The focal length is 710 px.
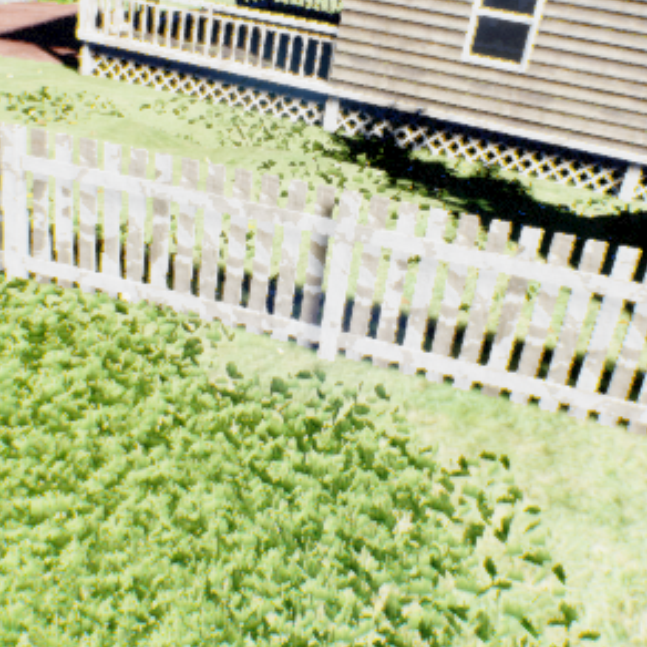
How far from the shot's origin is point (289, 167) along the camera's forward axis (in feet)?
27.5

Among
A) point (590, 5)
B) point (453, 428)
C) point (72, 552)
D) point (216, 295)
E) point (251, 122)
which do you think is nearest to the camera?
point (72, 552)

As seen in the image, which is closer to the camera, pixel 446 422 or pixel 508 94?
pixel 446 422

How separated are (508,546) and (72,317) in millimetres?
3142

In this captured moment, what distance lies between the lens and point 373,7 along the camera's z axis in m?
10.9

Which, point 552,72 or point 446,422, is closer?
point 446,422

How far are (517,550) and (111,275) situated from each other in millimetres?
3227

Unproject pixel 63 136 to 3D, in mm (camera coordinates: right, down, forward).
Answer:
(-1825, -1316, 4756)

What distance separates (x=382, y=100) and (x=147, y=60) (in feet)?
15.0

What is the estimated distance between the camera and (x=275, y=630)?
10.5 feet

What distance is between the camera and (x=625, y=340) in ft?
14.9

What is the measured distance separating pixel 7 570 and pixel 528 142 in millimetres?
10241

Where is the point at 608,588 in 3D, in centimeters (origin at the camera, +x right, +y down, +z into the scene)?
(136, 123, 375)

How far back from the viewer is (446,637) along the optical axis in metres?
3.26

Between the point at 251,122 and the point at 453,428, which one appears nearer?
the point at 453,428

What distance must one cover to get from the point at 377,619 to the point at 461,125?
9623 millimetres

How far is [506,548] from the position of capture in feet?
12.4

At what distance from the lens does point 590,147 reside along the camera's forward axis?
11.0 metres

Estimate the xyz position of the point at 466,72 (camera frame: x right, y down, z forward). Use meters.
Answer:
(2.32, -4.10, 11.03)

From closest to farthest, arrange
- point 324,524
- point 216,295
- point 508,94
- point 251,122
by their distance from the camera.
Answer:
point 324,524 → point 216,295 → point 508,94 → point 251,122

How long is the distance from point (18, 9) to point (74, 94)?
1236 centimetres

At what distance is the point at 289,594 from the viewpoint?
3.31m

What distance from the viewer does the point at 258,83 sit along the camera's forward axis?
12.2 meters
